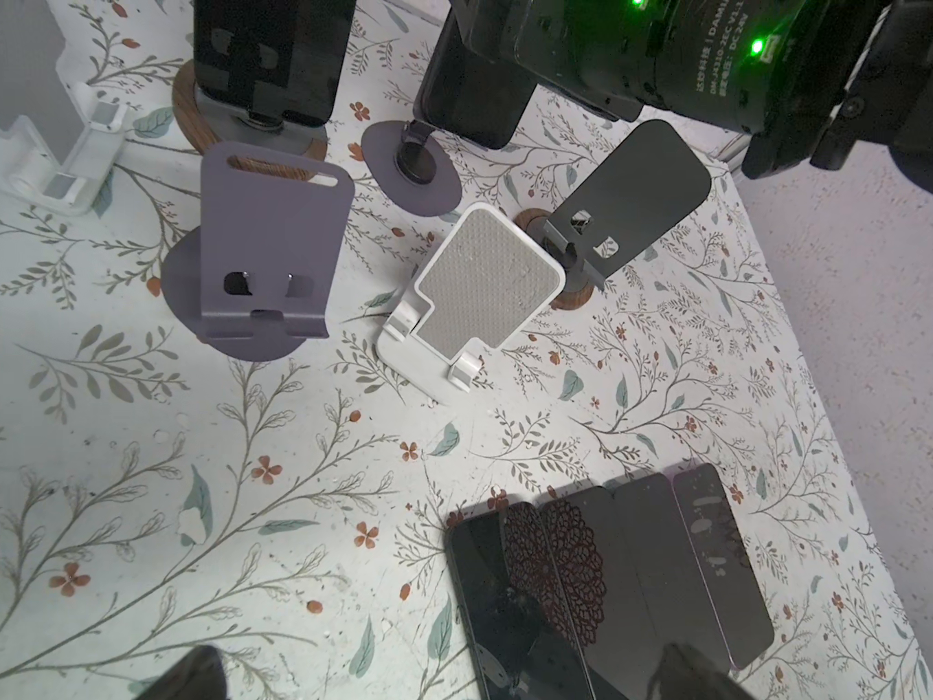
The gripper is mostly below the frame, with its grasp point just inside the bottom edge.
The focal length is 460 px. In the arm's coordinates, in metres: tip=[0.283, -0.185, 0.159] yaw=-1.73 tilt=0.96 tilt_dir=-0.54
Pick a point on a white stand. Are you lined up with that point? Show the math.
White stand: pixel (484, 298)
Going straight down, the gripper lands at: (287, 642)
Error right in the picture ~ 0.077 m
Error up in the picture ~ 0.168 m
Picture right, in the arm's axes = (cos(yaw), sin(yaw)) = (cos(-1.73), sin(-1.73)) = (-0.159, -0.987)
Picture up, in the arm's axes = (-sin(yaw), cos(yaw)) = (0.987, -0.159)
Move = error right * picture right + error up * picture up = 0.077 * (-0.159, -0.987) + 0.168 * (0.987, -0.159) = (0.154, -0.103) m
Goal = tip + move = (0.283, -0.185) + (0.154, -0.103) = (0.437, -0.288) m
Distance to move = sqrt(0.154**2 + (-0.103)**2) = 0.185 m
Lined up (within 0.02 m)? 0.185 >= 0.02, so no
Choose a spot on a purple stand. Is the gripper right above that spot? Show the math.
Purple stand: pixel (270, 249)
Going straight down, the gripper lands at: (287, 642)
Error right in the picture ~ -0.039 m
Error up in the picture ~ 0.151 m
Picture right, in the arm's axes = (cos(yaw), sin(yaw)) = (cos(-1.73), sin(-1.73)) = (-0.159, -0.987)
Picture up, in the arm's axes = (-sin(yaw), cos(yaw)) = (0.987, -0.159)
Move = error right * picture right + error up * picture up = -0.039 * (-0.159, -0.987) + 0.151 * (0.987, -0.159) = (0.155, 0.014) m
Goal = tip + move = (0.283, -0.185) + (0.155, 0.014) = (0.438, -0.171) m
Distance to move = sqrt(0.155**2 + 0.014**2) = 0.156 m
Lined up (within 0.02 m)? 0.156 >= 0.02, so no
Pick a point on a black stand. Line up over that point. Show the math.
Black stand: pixel (627, 199)
Going straight down, the gripper lands at: (287, 642)
Error right in the picture ~ 0.183 m
Error up in the picture ~ 0.264 m
Picture right, in the arm's axes = (cos(yaw), sin(yaw)) = (cos(-1.73), sin(-1.73)) = (-0.159, -0.987)
Picture up, in the arm's axes = (-sin(yaw), cos(yaw)) = (0.987, -0.159)
Move = error right * picture right + error up * picture up = 0.183 * (-0.159, -0.987) + 0.264 * (0.987, -0.159) = (0.231, -0.223) m
Goal = tip + move = (0.283, -0.185) + (0.231, -0.223) = (0.514, -0.408) m
Distance to move = sqrt(0.231**2 + (-0.223)**2) = 0.321 m
Lined up already (within 0.02 m)? 0.321 >= 0.02, so no
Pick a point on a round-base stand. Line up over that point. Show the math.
Round-base stand: pixel (413, 173)
Going straight down, the gripper lands at: (287, 642)
Error right in the picture ~ 0.055 m
Error up in the picture ~ 0.303 m
Picture right, in the arm's axes = (cos(yaw), sin(yaw)) = (cos(-1.73), sin(-1.73)) = (-0.159, -0.987)
Picture up, in the arm's axes = (-sin(yaw), cos(yaw)) = (0.987, -0.159)
Move = error right * picture right + error up * picture up = 0.055 * (-0.159, -0.987) + 0.303 * (0.987, -0.159) = (0.290, -0.102) m
Goal = tip + move = (0.283, -0.185) + (0.290, -0.102) = (0.573, -0.287) m
Distance to move = sqrt(0.290**2 + (-0.102)**2) = 0.307 m
Lined up already (within 0.02 m)? 0.307 >= 0.02, so no
